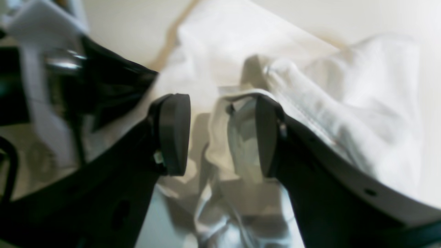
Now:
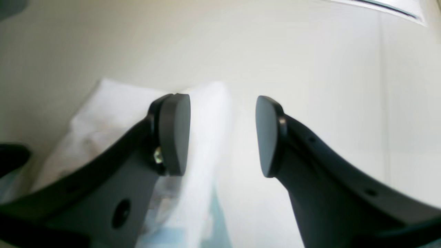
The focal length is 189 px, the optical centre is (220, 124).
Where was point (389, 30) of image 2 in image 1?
out of view
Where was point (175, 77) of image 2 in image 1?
[307, 22]
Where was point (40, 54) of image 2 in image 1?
out of view
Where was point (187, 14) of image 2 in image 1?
out of view
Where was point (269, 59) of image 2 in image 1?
[430, 36]
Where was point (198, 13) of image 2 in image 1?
out of view
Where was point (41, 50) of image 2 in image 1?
out of view
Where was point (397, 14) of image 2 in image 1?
out of view
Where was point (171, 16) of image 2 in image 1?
out of view
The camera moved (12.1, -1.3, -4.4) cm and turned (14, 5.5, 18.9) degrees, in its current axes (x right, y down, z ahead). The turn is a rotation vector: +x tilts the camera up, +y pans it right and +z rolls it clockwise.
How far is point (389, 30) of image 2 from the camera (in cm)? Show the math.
Same point in image 1: out of view, so can't triangulate
Estimated depth ≈ 39.2 cm
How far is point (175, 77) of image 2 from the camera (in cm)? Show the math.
Same point in image 1: (307, 22)
Lens distortion: small
With the camera's turn undone = (307, 22) rotated by (-14, -5.5, -18.9) degrees = (253, 61)
Shift in x = 253 - 175 = 78 px
Pixels from centre = 253 - 220 = 33 px
Depth = (focal length * move right - pixels from centre * move ahead) / shift = (189 * 12.1 - 33 * (-4.4)) / 78 = (2286.9 - (-145.2)) / 78 = 2432.1 / 78 = 31.2 cm
